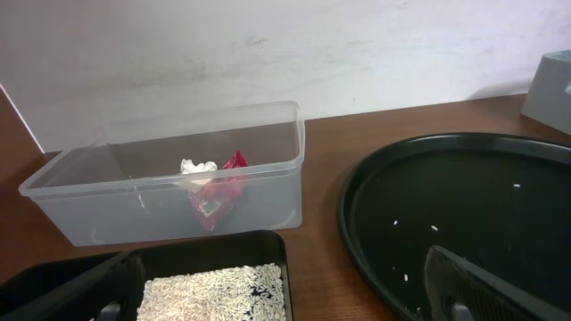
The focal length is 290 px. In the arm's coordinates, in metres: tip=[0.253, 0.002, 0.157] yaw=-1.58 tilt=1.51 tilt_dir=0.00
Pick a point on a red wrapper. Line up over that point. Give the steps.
Red wrapper: pixel (215, 199)
Where the gripper would land: below the picture
Error right in the picture ≈ -0.089 m
Error up in the picture ≈ 0.181 m
Picture right, in the arm's axes = (cos(yaw), sin(yaw)) = (cos(-1.58), sin(-1.58)) = (-0.009, -1.000)
Picture up, in the arm's axes = (-sin(yaw), cos(yaw)) = (1.000, -0.009)
Move = error right × picture right + error up × picture up = -0.089 × (-0.009, -1.000) + 0.181 × (1.000, -0.009) = (0.182, 0.087) m
New position = tip + move = (0.253, 0.002) + (0.182, 0.087) = (0.435, 0.089) m
Length of the move = √(0.182² + 0.087²) = 0.202 m
Lined up before moving (within 0.02 m)? 0.202 ≥ 0.02, so no
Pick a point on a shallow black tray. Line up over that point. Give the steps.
Shallow black tray: pixel (462, 192)
Where the gripper would land: below the picture
Error right in the picture ≈ 0.202 m
Error up in the picture ≈ 0.229 m
Picture right, in the arm's axes = (cos(yaw), sin(yaw)) = (cos(-1.58), sin(-1.58)) = (-0.009, -1.000)
Picture up, in the arm's axes = (-sin(yaw), cos(yaw)) = (1.000, -0.009)
Move = error right × picture right + error up × picture up = 0.202 × (-0.009, -1.000) + 0.229 × (1.000, -0.009) = (0.227, -0.204) m
New position = tip + move = (0.253, 0.002) + (0.227, -0.204) = (0.480, -0.202) m
Length of the move = √(0.227² + (-0.204)²) = 0.305 m
Lined up before moving (within 0.02 m)? 0.305 ≥ 0.02, so no
